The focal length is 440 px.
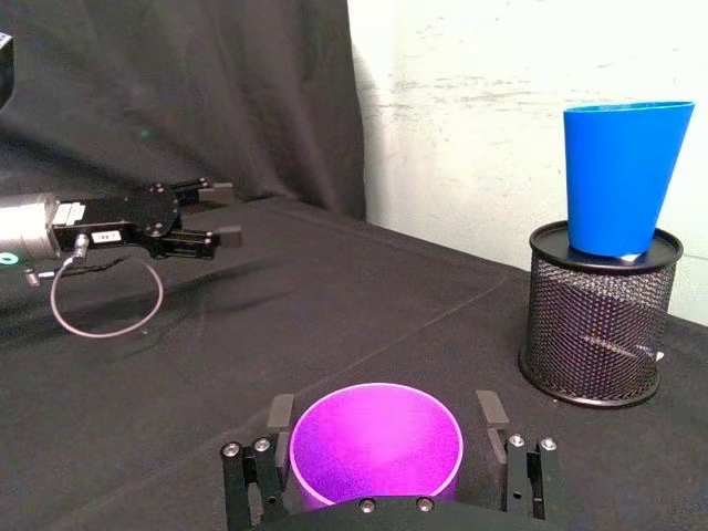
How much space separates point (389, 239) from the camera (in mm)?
604

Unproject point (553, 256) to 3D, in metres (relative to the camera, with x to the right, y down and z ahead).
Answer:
(0.119, -0.006, 0.258)

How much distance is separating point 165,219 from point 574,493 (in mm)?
351

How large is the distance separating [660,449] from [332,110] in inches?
30.50

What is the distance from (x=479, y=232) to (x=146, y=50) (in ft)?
2.218

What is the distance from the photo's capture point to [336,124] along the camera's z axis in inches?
34.52

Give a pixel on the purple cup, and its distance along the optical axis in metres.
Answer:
[376,443], 0.174 metres

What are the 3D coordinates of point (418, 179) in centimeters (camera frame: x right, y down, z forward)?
(14.7, -19.4, 98.0)

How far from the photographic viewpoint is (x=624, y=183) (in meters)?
0.231

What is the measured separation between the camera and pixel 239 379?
1.101 feet

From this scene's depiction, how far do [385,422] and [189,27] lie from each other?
76.9cm

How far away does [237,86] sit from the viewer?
0.780 meters

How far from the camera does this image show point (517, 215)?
78.5 centimetres

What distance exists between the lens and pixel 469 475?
9.26 inches

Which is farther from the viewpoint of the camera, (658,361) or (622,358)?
(658,361)

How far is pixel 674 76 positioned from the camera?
1.737ft

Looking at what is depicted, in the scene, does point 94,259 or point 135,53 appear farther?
point 135,53

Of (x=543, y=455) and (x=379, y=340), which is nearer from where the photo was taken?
(x=543, y=455)
